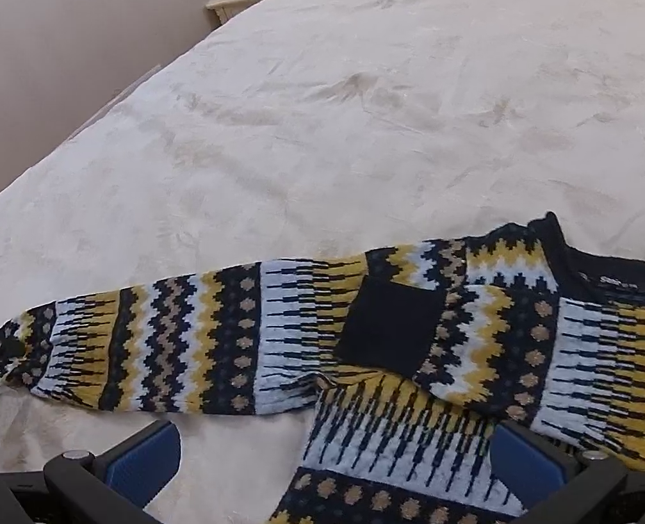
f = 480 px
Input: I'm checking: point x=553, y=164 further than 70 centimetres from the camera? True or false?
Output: False.
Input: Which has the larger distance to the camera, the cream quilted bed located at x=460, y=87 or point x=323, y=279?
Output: The cream quilted bed located at x=460, y=87.
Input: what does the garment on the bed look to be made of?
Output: Knitted yarn, maybe wool
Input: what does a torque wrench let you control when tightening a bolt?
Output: The torque applied to it
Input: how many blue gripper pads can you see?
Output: There are two blue pads, one on each side at the bottom.
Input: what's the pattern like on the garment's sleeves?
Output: They have bands of zigzags, dots and spiky stripes in yellow, white, black and tan.
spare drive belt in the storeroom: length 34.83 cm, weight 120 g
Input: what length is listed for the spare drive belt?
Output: 34.83 cm
